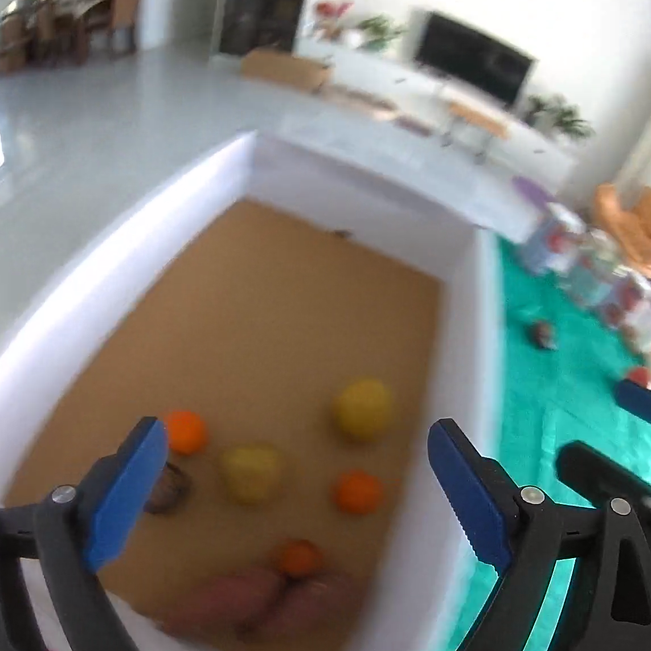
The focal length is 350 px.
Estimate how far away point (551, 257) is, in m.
0.467
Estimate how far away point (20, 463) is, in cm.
20.9
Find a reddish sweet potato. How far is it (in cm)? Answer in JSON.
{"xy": [229, 601], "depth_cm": 16.7}
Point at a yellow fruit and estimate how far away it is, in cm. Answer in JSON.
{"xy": [361, 408], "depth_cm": 26.5}
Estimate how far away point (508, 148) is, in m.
2.138
